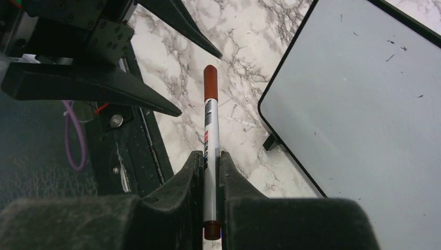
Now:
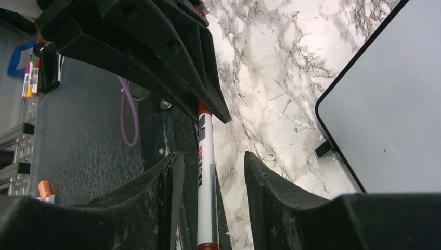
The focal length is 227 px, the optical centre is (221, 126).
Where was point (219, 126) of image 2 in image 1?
[173, 136]
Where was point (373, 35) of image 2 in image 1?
[291, 43]
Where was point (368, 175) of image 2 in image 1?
[307, 158]
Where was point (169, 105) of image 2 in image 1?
[120, 122]
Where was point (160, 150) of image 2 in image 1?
[115, 169]
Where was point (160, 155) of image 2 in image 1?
[115, 175]
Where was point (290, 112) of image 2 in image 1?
[237, 115]
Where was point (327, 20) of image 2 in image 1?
[258, 34]
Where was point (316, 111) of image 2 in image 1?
[259, 111]
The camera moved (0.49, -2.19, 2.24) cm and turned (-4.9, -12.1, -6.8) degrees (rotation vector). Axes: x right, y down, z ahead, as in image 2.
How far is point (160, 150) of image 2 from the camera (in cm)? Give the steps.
Match in image 1: (115, 169)
Lens distortion: small
Without the rotation = (115, 169) rotated by (4.9, 12.1, 6.8) degrees = (167, 138)
Shift in y = 138 - 150 = -12 px
Pixels from centre = 138 - 126 = 12 px
Depth = (focal length * move down - pixels from centre * move ahead) / shift = (227 * (-2.19) - 12 * 2.24) / (-12) = (-497.13 - 26.88) / (-12) = -524.01 / (-12) = 43.7 cm
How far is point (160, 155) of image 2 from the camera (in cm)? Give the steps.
Match in image 1: (115, 175)
Lens distortion: small
Without the rotation = (115, 175) rotated by (4.9, 12.1, 6.8) degrees = (166, 143)
Shift in y = 143 - 155 = -12 px
Pixels from centre = 143 - 126 = 17 px
Depth = (focal length * move down - pixels from centre * move ahead) / shift = (227 * (-2.19) - 17 * 2.24) / (-12) = (-497.13 - 38.08) / (-12) = -535.21 / (-12) = 44.6 cm
